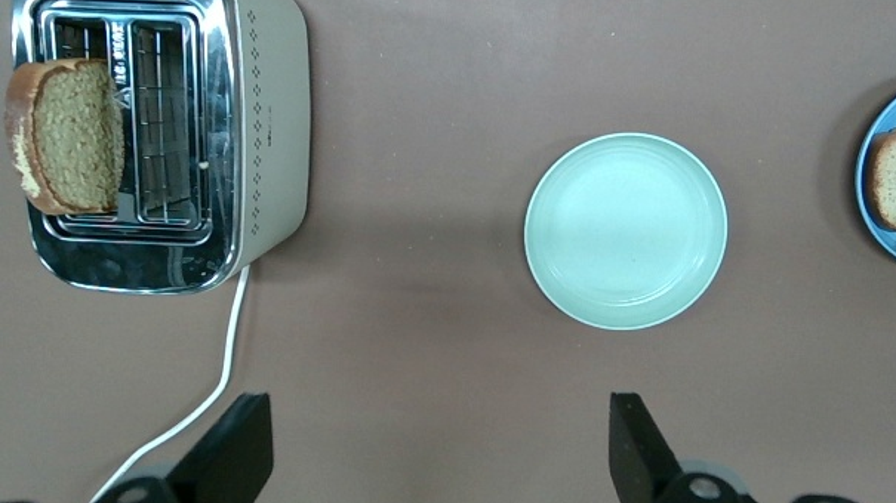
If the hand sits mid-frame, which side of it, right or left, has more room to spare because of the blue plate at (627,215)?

Left

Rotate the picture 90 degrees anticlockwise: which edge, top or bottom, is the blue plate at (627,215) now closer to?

Top

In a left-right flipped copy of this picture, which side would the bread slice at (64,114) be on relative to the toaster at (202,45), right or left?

Right

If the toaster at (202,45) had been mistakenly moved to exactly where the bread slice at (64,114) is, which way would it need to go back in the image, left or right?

Right

